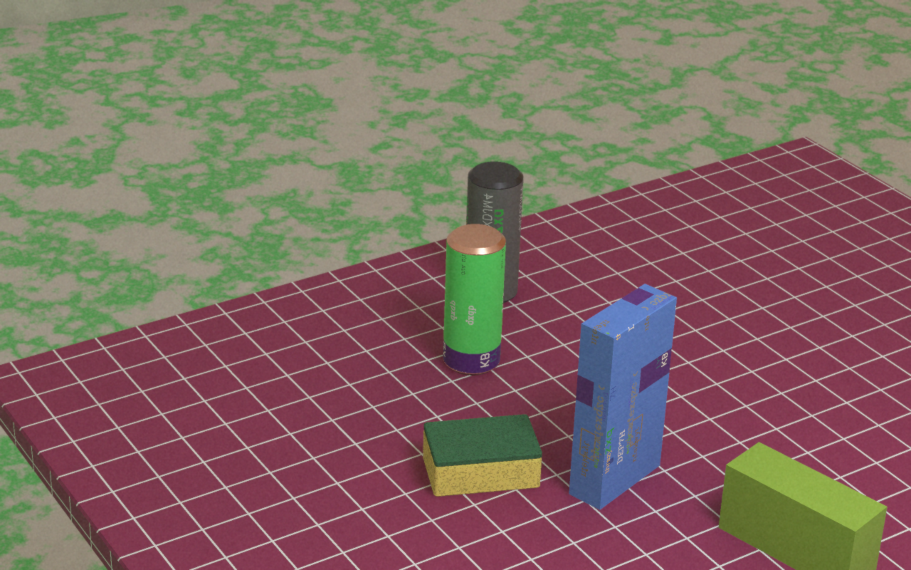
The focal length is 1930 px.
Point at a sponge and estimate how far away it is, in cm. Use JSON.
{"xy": [482, 454], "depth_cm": 160.5}
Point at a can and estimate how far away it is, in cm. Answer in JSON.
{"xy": [474, 298], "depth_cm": 173.0}
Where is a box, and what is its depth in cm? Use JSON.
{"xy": [621, 395], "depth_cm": 156.2}
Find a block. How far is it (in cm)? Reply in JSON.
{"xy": [799, 514], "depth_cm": 152.0}
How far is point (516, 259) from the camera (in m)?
1.871
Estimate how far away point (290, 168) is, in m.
3.511
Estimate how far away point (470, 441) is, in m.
1.621
